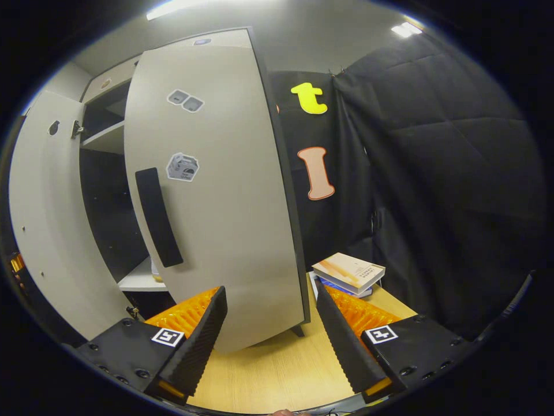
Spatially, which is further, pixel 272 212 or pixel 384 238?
pixel 384 238

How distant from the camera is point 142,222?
210 millimetres

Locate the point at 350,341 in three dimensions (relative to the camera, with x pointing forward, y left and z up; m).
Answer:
(0.063, -0.038, -0.075)

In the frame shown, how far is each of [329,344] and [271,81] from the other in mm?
1464

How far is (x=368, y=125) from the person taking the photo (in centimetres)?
82.9

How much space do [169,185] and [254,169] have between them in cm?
13.8

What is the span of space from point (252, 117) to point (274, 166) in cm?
10.9

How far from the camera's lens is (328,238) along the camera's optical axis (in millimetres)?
954

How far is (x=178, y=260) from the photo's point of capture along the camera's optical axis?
0.227m

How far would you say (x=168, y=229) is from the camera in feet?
0.719

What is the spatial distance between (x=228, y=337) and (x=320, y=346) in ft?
0.919

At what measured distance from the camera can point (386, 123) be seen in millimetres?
694

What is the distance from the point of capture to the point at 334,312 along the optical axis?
9.6cm

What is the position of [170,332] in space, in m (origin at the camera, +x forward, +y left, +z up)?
(0.059, 0.052, -0.070)

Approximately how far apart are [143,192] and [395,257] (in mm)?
1087

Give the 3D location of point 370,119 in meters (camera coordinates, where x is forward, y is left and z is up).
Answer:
(0.790, -0.508, 0.541)

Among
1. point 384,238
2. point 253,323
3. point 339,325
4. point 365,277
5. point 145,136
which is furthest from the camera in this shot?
point 384,238

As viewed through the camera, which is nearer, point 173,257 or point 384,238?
point 173,257

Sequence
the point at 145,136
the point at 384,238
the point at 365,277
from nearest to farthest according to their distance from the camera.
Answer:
the point at 145,136 → the point at 365,277 → the point at 384,238

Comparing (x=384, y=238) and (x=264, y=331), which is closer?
(x=264, y=331)

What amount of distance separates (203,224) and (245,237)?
74 mm

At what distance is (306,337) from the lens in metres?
0.421

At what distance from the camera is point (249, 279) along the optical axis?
30.1 centimetres
